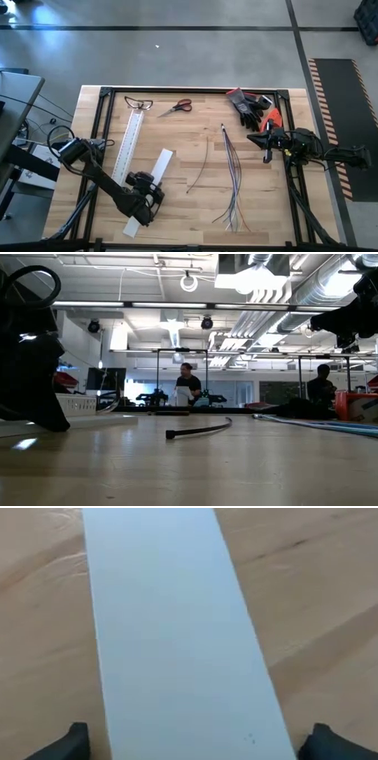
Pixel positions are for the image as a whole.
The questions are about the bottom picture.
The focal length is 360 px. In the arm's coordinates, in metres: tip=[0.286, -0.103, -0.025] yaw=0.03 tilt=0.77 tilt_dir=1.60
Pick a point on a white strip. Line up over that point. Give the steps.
White strip: pixel (181, 679)
Going straight down, the gripper lands at: (194, 745)
Gap right in the picture ≈ -0.005 m
Gap up in the picture ≈ 0.016 m
Picture right, in the arm's axes = (cos(yaw), sin(yaw)) = (cos(0.03), sin(0.03)) = (1.000, 0.030)
Picture up, in the arm's axes = (-sin(yaw), cos(yaw)) = (-0.030, 1.000)
Move = gap right * picture right + gap up * picture up = -0.005 * (1.000, 0.030) + 0.016 * (-0.030, 1.000) = (-0.005, 0.016) m
Target = tip + move = (0.286, -0.103) + (-0.005, 0.016) = (0.281, -0.087) m
Length of the move = sqrt((-0.005)^2 + 0.016^2) = 0.017 m
Lined up already (within 0.02 m)? 0.017 < 0.02, so yes
